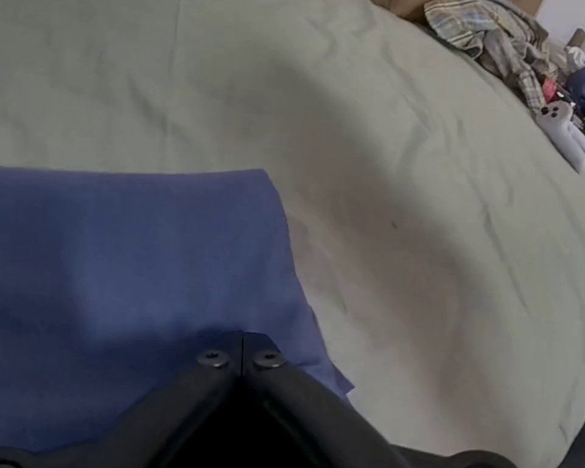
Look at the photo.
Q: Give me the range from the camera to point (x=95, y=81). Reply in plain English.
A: I'd say 19.5 cm.
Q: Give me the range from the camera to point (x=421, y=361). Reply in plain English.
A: I'd say 15.8 cm.
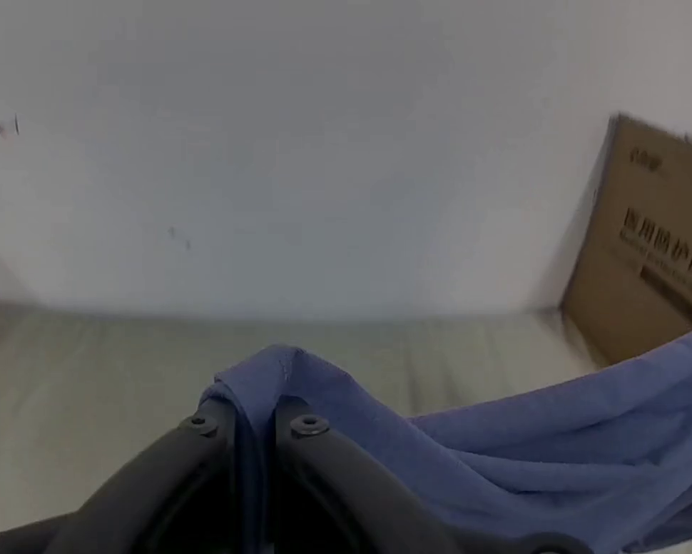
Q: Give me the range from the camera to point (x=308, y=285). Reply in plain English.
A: I'd say 79.8 cm.
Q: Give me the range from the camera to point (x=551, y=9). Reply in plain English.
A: I'd say 60.9 cm.
